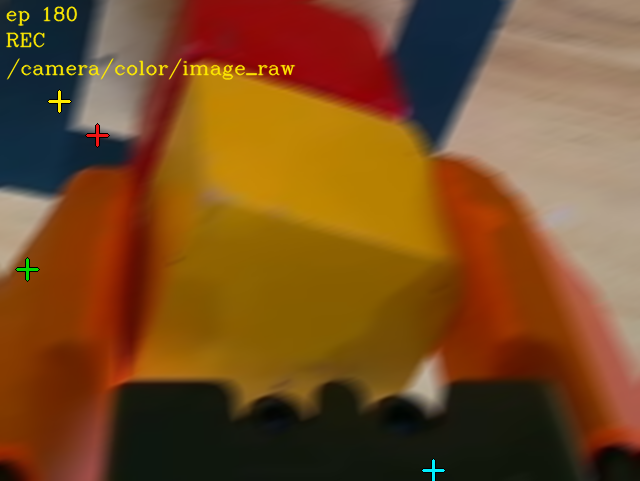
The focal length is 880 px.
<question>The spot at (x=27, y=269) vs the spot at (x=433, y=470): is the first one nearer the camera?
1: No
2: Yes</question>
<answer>1: No</answer>
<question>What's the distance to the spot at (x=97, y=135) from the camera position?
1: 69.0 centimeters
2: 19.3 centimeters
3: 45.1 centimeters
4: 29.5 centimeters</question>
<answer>2: 19.3 centimeters</answer>
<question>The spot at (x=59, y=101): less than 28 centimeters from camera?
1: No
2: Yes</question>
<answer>2: Yes</answer>
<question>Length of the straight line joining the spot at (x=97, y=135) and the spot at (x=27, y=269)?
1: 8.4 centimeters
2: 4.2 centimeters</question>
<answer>1: 8.4 centimeters</answer>
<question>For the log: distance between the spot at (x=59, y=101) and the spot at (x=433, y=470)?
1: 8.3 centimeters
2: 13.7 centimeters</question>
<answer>2: 13.7 centimeters</answer>
